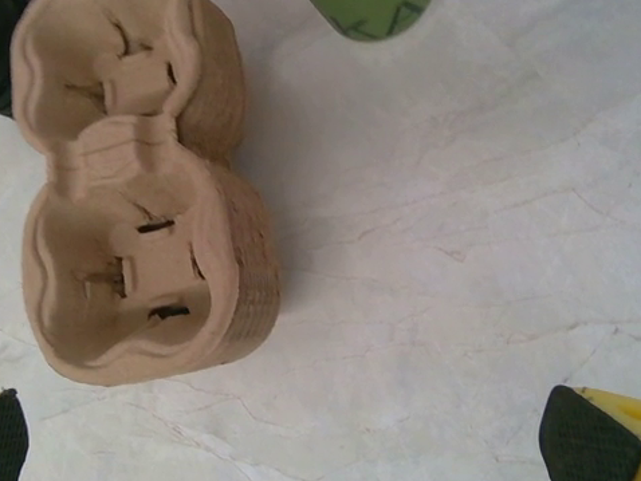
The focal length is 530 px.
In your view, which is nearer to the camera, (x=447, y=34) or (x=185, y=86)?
(x=185, y=86)

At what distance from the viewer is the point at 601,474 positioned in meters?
0.082

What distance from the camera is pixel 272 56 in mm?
336

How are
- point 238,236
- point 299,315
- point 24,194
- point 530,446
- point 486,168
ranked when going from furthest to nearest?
point 24,194, point 299,315, point 486,168, point 530,446, point 238,236

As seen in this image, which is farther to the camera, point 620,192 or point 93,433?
point 93,433

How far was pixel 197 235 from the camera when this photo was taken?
0.742 feet

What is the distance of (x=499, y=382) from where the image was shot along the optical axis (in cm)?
27.4

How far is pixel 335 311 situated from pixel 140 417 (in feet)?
0.489

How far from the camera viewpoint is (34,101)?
0.845 ft

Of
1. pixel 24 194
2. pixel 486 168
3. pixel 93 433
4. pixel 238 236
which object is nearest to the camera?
pixel 238 236

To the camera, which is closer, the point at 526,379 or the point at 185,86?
the point at 185,86

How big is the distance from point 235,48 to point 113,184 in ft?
0.345

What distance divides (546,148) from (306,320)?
0.522 feet

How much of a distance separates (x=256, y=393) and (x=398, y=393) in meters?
0.083

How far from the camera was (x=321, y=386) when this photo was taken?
0.302 meters

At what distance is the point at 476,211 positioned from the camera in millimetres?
287

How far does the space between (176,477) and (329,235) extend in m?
0.177

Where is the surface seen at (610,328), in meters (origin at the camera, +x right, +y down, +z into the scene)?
(0.137, 0.042, 0.262)

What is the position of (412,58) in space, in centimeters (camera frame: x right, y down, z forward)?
(5.3, -10.6, 30.7)

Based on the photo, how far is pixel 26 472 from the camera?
14.18 inches

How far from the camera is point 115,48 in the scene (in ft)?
0.960

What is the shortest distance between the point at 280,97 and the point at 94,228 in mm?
141

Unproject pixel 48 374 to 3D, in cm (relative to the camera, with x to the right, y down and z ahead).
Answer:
(-19.4, 9.6, 36.4)
